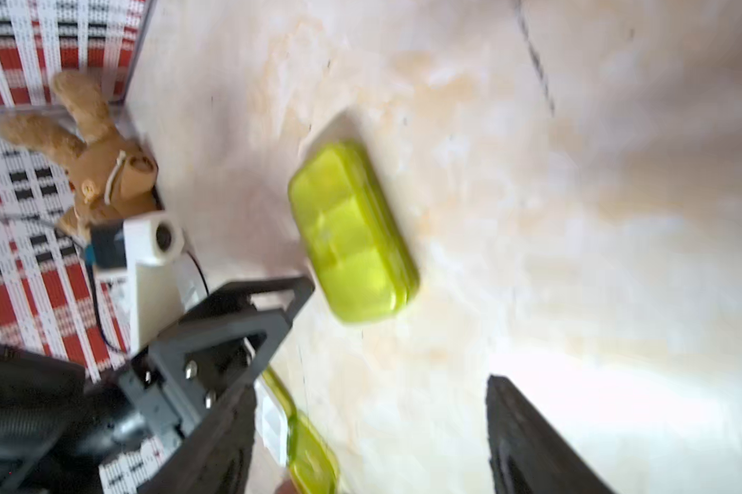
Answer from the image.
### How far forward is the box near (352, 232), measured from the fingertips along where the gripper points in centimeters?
11.3

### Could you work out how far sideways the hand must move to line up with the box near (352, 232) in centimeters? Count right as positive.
-0.9

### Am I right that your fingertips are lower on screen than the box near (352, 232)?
yes

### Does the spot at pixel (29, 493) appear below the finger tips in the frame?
yes

